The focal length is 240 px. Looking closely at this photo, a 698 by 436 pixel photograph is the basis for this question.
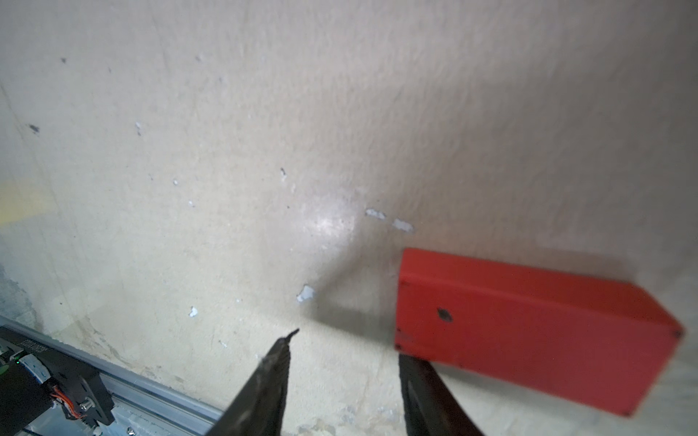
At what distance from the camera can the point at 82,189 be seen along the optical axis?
0.442ft

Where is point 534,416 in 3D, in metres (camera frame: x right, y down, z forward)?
(0.068, 0.067, 0.088)

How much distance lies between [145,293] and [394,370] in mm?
151

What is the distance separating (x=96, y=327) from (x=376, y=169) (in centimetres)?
26.0

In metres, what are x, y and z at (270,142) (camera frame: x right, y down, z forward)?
(-0.026, -0.024, 0.085)

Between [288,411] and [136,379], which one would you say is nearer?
[288,411]

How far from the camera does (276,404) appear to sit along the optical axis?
0.256 feet

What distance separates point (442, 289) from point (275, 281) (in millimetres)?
72

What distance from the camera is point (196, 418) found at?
195mm

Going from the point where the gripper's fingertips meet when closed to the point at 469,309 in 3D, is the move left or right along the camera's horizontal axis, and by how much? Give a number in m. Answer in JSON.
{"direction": "right", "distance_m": 0.034}

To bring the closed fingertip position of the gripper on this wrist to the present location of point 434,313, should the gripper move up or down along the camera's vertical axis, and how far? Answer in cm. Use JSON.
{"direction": "up", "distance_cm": 2.4}

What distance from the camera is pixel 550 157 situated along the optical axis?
0.060m

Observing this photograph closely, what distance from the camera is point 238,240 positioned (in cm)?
10.7

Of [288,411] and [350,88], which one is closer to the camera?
[350,88]

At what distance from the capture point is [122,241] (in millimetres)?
139

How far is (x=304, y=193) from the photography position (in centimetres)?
8.8

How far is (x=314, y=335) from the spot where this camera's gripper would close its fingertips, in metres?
0.022

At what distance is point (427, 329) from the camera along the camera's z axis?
0.072 meters

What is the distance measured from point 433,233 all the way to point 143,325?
20.0 cm

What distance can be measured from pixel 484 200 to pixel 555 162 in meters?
0.017

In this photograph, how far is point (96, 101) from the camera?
0.352 ft

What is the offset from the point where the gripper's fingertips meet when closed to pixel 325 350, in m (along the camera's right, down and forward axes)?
(-0.008, 0.008, 0.019)

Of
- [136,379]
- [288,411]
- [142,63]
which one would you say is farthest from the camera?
[136,379]

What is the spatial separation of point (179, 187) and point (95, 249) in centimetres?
9.9

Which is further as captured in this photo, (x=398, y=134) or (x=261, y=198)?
(x=261, y=198)

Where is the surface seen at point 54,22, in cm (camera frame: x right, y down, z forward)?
(-11.8, -7.3, 9.9)

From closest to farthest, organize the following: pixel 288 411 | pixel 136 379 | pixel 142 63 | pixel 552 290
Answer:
pixel 552 290 < pixel 142 63 < pixel 288 411 < pixel 136 379
